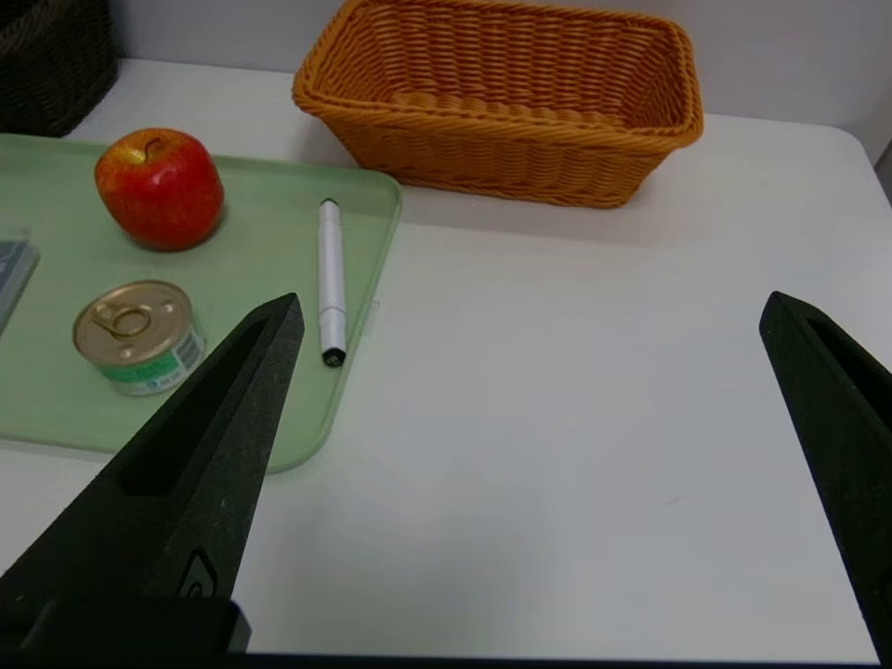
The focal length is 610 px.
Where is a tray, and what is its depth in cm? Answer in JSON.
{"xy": [8, 187], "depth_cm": 47.4}
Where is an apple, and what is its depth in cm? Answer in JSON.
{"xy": [157, 177], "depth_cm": 38.8}
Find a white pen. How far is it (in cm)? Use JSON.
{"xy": [330, 212], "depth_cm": 44.5}
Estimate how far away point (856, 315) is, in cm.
42.2
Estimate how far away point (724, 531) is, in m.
0.322
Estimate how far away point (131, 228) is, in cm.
40.9
